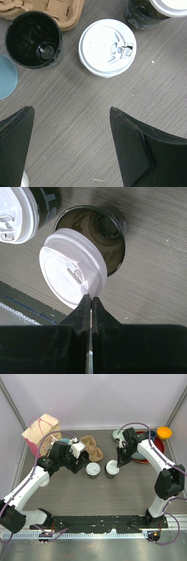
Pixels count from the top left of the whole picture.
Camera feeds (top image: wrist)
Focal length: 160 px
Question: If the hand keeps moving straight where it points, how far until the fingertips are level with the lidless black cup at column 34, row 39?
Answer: About 19.8 centimetres

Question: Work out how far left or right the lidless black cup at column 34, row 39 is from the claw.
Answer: 7.7 centimetres left

